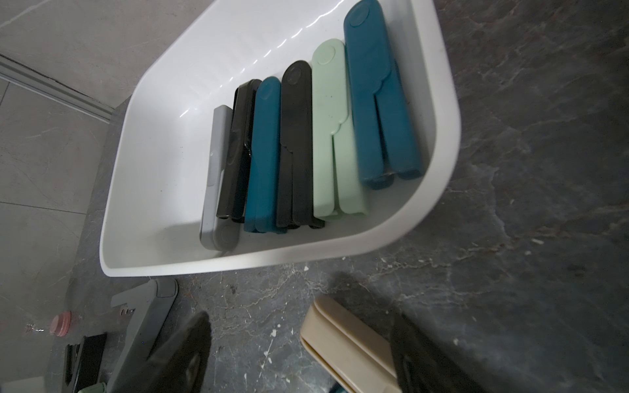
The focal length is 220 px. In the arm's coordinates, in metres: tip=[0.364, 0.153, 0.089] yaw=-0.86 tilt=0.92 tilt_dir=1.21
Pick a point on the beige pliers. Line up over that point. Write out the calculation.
Beige pliers: at (347, 346)
Where the gripper would land: (361, 303)
Error right in the image: about -0.002 m
Error up in the image: about -0.019 m
Image right, in the arm's axes = (cos(yaw), sin(yaw)) = (cos(-0.86), sin(-0.86)) = (0.652, -0.758)
Image up, in the arm's axes = (-sin(yaw), cos(yaw)) = (0.758, 0.652)
Move = error right * image right + error up * image up = -0.002 * (0.652, -0.758) + (-0.019) * (0.758, 0.652) = (-0.016, -0.011) m
New position = tip + move = (0.364, 0.153) + (-0.016, -0.011) = (0.348, 0.142) m
Length of the move = sqrt((-0.016)^2 + (-0.011)^2) = 0.019 m
Lined up before the move (within 0.02 m)? 0.019 < 0.02, so yes
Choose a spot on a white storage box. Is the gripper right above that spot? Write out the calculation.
White storage box: at (441, 136)
Where the gripper would land: (361, 303)
Error right in the image: about 0.062 m
Error up in the image: about 0.067 m
Image right, in the arm's axes = (cos(yaw), sin(yaw)) = (cos(-0.86), sin(-0.86)) = (0.652, -0.758)
Image up, in the arm's axes = (-sin(yaw), cos(yaw)) = (0.758, 0.652)
Move = error right * image right + error up * image up = 0.062 * (0.652, -0.758) + 0.067 * (0.758, 0.652) = (0.091, -0.003) m
New position = tip + move = (0.364, 0.153) + (0.091, -0.003) = (0.455, 0.150) m
Length of the move = sqrt(0.091^2 + (-0.003)^2) = 0.091 m
Lined up (within 0.02 m)? 0.091 >= 0.02, so no
